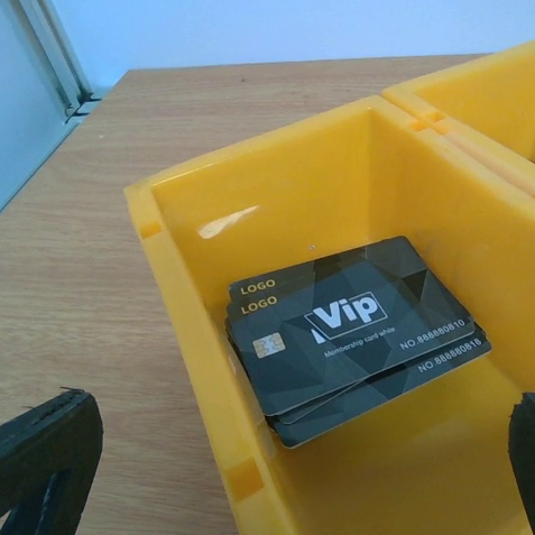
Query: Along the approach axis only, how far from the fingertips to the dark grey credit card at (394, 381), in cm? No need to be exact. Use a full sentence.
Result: Depth-wise, along the approach, the dark grey credit card at (394, 381) lies in front of the fingers by 5 centimetres.
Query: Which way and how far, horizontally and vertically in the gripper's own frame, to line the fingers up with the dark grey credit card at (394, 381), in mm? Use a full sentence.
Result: It's 31 millimetres to the right and 34 millimetres down in the gripper's frame.
